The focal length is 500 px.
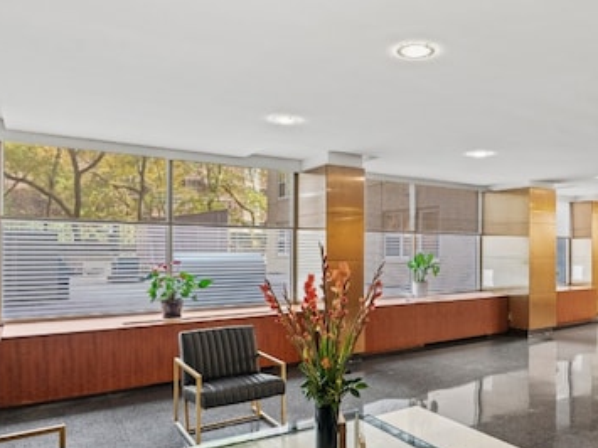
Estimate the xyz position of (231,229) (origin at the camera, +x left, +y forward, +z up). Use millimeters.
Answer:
(847, 6944, -87)

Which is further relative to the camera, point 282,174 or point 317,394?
point 282,174

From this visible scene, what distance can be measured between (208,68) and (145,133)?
2409mm

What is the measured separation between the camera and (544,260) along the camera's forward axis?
844 cm

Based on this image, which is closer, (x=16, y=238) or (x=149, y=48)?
(x=149, y=48)

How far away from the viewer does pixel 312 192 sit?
7.02 m

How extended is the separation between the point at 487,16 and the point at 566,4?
1.23 ft

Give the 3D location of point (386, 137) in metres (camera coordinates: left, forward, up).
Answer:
(-0.98, 5.40, 0.95)

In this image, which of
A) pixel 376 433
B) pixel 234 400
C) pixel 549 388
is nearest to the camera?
pixel 376 433

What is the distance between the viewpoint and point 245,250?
23.1 feet

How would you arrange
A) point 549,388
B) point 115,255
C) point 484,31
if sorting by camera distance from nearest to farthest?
point 484,31 < point 549,388 < point 115,255

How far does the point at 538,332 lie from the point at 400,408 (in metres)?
4.89

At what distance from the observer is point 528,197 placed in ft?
27.4

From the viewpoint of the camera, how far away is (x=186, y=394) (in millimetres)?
4280

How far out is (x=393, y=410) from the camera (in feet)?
15.5

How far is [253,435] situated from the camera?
10.5ft

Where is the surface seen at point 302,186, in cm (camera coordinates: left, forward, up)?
(-9, 730, 54)

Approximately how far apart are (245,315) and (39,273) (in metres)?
2.22

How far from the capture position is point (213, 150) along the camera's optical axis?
21.5 ft

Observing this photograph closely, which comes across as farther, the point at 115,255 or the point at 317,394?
the point at 115,255

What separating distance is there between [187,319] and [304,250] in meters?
1.94

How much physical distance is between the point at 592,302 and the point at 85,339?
30.3 feet

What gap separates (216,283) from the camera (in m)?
6.85
